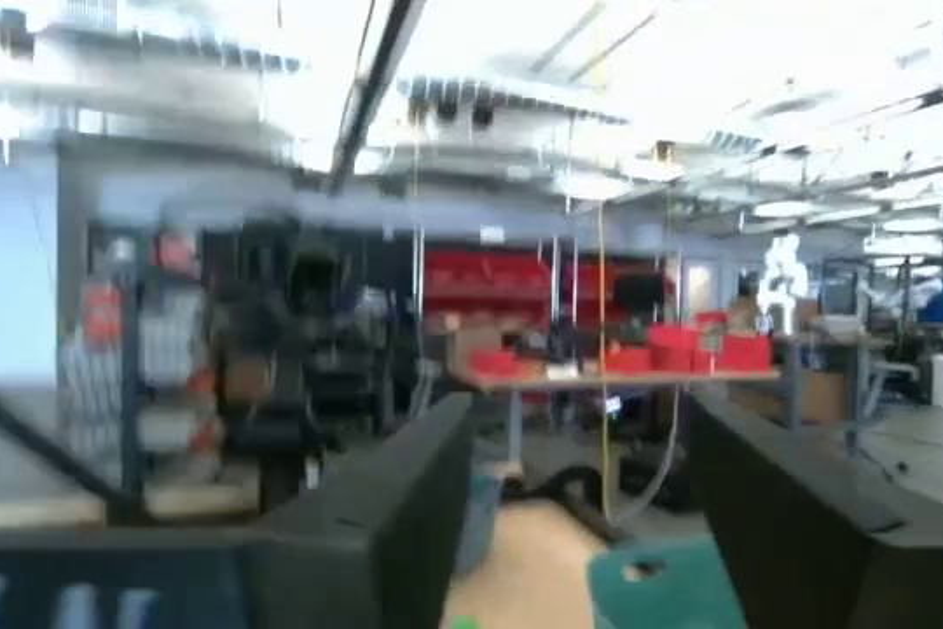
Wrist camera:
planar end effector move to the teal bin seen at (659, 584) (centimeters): right: 10.3, down: 32.5
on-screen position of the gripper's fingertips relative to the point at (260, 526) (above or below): above
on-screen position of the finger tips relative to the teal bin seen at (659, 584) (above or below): above
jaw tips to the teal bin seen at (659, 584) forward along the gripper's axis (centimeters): 27.2
